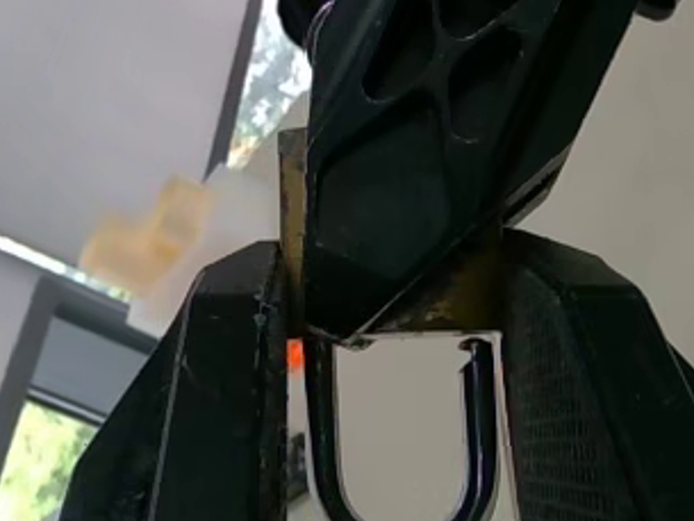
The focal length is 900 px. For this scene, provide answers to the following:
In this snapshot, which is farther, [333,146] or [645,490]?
[333,146]

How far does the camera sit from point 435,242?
3.41 inches

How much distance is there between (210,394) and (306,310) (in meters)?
0.020

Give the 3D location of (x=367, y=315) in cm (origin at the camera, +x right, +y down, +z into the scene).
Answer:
(0.2, 0.5, 8.6)

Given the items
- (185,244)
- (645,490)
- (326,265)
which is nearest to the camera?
(645,490)

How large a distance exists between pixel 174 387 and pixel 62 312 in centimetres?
86.3

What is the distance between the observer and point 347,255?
0.087 meters

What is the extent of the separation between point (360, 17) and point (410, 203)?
0.85 inches

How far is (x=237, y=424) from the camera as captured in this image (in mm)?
68

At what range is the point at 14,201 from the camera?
0.879 metres

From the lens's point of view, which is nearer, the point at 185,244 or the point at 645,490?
the point at 645,490

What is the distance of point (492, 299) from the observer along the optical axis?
0.090 meters

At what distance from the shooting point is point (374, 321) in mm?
88

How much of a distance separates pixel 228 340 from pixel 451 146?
2.9 centimetres

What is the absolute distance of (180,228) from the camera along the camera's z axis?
2.166ft

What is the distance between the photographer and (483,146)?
9.0 cm

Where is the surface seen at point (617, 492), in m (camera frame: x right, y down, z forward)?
(0.019, 0.016, 0.066)
